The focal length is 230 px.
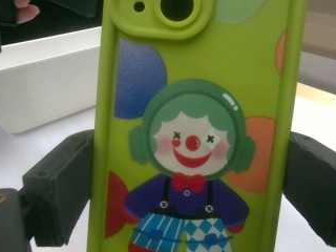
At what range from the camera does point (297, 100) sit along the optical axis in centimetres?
37.0

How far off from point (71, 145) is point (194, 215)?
4.9 centimetres

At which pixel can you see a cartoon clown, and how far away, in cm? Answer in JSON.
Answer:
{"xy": [190, 152], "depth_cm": 7.9}

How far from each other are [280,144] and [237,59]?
3.2 centimetres

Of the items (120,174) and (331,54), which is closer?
(120,174)

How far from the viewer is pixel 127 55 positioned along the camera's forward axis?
2.99 inches

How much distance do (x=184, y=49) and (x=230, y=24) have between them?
0.056 ft

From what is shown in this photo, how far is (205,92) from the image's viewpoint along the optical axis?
0.251ft

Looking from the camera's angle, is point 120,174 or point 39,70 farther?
point 39,70

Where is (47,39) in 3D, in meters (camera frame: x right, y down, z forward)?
(-0.192, -0.139, 0.360)

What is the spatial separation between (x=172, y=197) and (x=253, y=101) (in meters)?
0.04

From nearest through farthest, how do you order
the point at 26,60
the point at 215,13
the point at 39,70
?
1. the point at 215,13
2. the point at 39,70
3. the point at 26,60

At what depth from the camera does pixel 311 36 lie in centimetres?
139.5

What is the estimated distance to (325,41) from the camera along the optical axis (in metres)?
1.35

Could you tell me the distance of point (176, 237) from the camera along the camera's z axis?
0.266 feet

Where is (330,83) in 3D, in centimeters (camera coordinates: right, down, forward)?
(128.7, -33.7, 181.1)

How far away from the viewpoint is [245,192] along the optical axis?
3.16 inches

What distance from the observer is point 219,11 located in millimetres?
74
